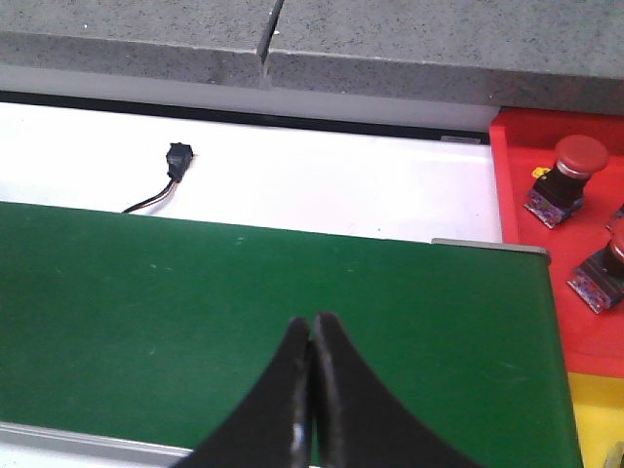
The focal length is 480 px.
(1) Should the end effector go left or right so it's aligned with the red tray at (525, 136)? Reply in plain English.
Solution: The lateral correction needed for the red tray at (525, 136) is to the right.
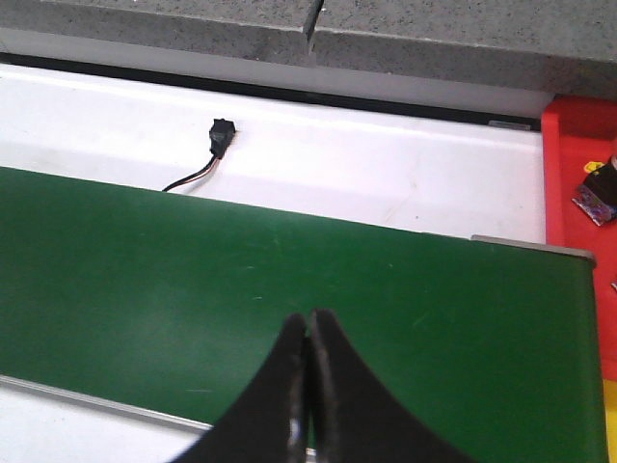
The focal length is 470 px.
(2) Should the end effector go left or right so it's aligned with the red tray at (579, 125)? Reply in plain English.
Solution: The lateral correction needed for the red tray at (579, 125) is to the right.
